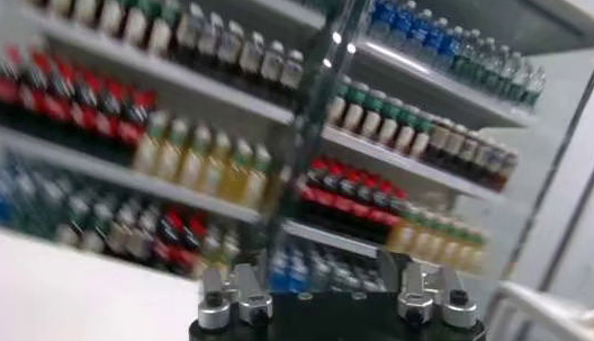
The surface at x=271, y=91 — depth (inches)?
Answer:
51
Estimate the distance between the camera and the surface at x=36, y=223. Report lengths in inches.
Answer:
45
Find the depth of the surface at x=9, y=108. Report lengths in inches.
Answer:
43
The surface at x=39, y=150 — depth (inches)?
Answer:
43
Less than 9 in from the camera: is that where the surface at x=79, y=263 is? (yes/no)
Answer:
No.
